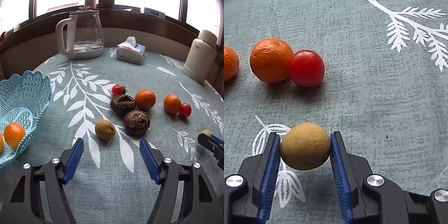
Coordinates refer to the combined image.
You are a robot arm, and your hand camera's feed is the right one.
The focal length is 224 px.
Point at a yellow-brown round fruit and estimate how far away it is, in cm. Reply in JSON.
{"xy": [305, 147], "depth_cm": 11.0}
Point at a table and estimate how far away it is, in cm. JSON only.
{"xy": [416, 96], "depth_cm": 14.3}
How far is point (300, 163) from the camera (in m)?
0.111
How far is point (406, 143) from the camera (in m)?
0.124
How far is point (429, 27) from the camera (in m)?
0.183
